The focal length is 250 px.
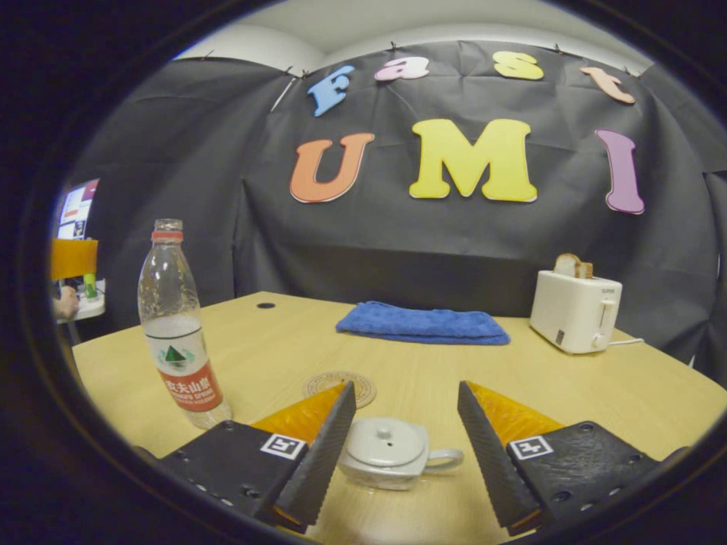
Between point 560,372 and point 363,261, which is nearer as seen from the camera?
point 560,372

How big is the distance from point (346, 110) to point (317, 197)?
42.9 centimetres

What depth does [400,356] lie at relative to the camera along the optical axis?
404mm

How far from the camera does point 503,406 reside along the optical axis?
8.8cm

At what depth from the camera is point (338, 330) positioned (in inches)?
21.11

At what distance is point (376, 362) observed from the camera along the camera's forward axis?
0.382 m

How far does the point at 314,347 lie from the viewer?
1.454ft

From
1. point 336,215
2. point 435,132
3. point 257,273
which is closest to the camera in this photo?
point 435,132

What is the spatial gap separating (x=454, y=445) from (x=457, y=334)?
0.318 meters

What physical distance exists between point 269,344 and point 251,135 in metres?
0.944

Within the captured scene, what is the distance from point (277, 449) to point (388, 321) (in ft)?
1.618

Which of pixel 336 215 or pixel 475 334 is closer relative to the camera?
pixel 475 334

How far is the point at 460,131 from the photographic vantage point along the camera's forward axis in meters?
0.606

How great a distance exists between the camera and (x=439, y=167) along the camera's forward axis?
2.143 feet

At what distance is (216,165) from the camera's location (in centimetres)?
82.4

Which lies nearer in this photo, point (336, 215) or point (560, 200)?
point (560, 200)

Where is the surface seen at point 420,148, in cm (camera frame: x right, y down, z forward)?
(15.9, -44.2, 67.8)

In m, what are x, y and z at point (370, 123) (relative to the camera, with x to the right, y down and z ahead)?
(0.000, -0.602, 0.745)

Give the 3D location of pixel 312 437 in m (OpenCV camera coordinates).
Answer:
(-0.024, 0.073, 0.077)

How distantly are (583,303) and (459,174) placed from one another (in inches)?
19.89

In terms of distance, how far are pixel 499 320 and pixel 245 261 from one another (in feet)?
3.079

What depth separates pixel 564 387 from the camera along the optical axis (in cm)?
23.4

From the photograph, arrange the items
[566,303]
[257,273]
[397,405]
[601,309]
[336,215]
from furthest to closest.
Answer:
[257,273], [336,215], [566,303], [601,309], [397,405]
